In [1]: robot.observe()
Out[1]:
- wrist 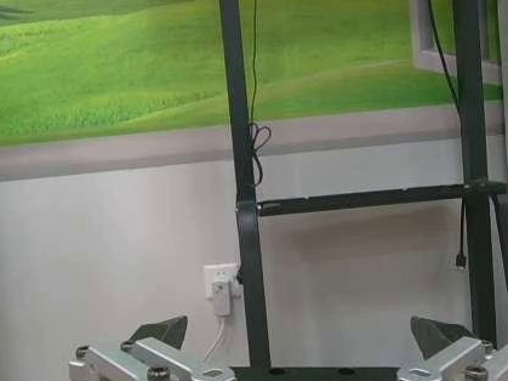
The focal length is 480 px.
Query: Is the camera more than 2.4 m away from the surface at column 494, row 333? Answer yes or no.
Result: No
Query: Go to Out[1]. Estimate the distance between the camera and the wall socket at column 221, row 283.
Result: 1.155 m
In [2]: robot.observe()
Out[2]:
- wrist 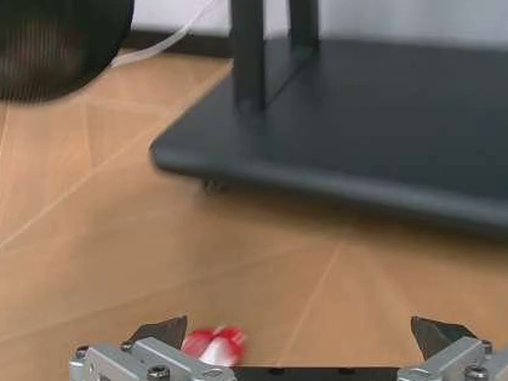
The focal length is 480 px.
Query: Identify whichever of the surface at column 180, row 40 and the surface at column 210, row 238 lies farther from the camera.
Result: The surface at column 180, row 40
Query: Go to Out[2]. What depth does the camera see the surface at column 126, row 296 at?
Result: 0.514 m
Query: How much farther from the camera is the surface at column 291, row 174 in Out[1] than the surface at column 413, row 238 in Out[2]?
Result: 0.641 m
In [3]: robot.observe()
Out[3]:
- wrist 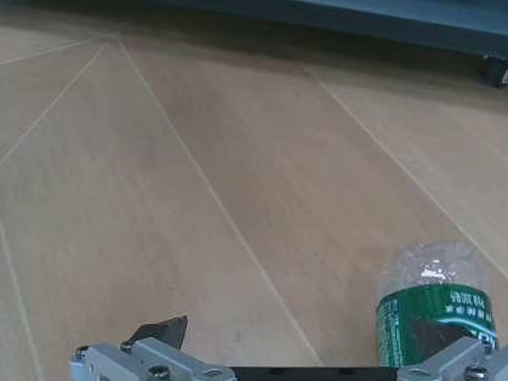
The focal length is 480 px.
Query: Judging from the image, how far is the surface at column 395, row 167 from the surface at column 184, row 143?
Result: 0.167 m
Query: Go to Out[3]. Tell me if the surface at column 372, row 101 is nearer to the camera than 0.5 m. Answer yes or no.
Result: Yes
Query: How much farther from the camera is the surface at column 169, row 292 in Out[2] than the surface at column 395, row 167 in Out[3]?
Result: 0.143 m
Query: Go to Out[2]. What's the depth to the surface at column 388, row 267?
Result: 0.503 m
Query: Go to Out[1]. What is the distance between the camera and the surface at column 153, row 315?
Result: 1.196 m
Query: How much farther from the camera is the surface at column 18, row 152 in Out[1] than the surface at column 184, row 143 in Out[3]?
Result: 0.811 m
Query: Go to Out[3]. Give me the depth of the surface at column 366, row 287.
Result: 0.301 m
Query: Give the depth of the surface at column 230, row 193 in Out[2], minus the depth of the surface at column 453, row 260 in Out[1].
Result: -0.522 m
